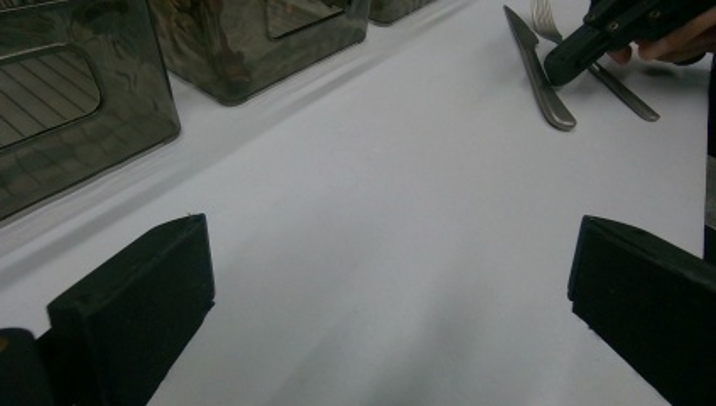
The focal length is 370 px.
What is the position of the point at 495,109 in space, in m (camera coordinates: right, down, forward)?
(0.099, -0.068, 0.263)

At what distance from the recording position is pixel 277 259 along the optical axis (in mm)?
160

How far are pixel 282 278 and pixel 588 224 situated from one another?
4.50 inches

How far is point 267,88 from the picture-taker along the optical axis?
24.7 centimetres

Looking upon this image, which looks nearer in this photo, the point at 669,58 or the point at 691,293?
the point at 691,293

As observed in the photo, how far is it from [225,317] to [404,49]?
0.26 m

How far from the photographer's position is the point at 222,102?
227 mm

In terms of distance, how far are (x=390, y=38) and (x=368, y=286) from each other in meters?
0.25

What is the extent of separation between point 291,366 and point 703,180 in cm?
27.5

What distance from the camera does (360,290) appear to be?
0.507 ft

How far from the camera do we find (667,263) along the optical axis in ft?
0.21

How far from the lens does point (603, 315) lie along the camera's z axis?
7.8 cm

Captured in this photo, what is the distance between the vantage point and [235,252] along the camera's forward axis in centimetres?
16.0

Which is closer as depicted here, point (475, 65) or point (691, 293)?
point (691, 293)

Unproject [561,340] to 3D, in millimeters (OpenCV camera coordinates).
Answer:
(83, 56, 149)

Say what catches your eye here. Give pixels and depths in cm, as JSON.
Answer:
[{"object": "fork", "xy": [620, 83], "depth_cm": 29.8}, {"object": "knife", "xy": [541, 76], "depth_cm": 29.2}]

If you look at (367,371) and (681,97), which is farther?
(681,97)

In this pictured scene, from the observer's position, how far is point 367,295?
0.15 m
